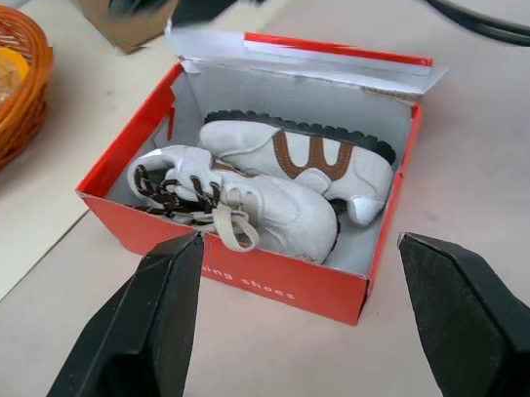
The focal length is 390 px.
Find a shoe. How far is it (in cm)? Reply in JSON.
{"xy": [274, 214], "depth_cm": 25.0}
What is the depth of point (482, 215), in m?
0.31
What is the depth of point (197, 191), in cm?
25.4
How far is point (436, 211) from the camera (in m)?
0.31
